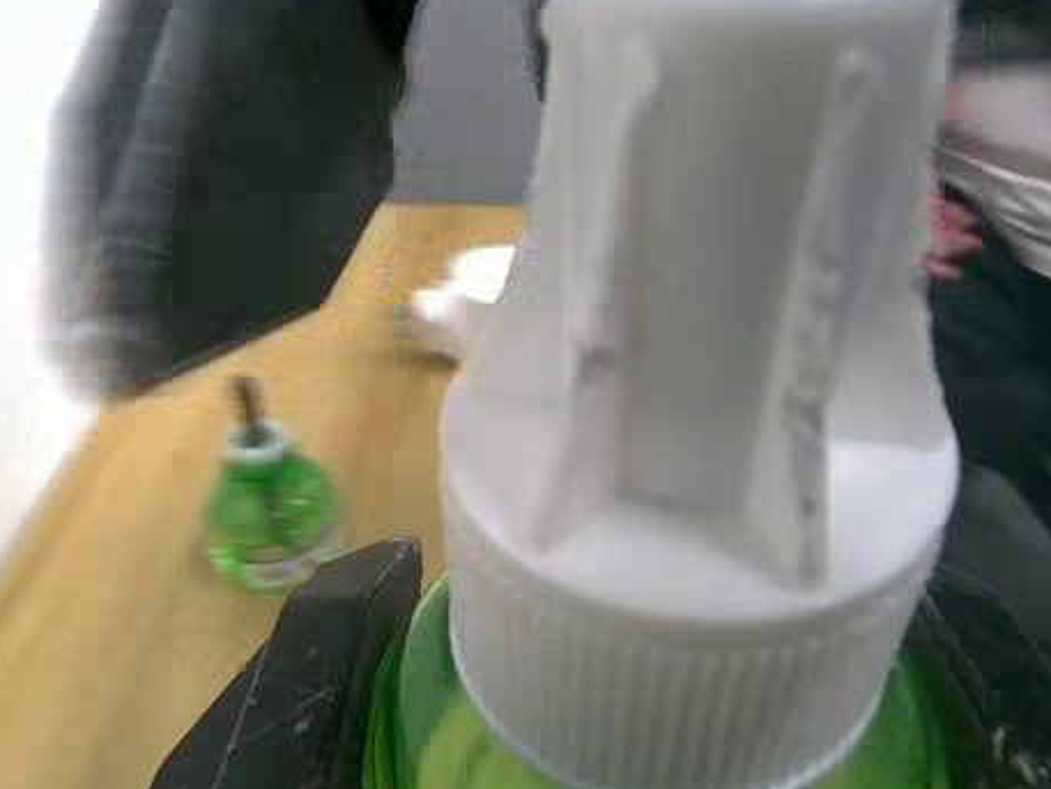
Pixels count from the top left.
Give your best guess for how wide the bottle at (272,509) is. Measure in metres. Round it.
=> 0.04 m
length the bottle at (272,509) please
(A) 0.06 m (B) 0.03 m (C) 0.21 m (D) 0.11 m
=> A
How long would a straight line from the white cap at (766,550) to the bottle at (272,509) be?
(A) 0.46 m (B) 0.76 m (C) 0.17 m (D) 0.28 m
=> D
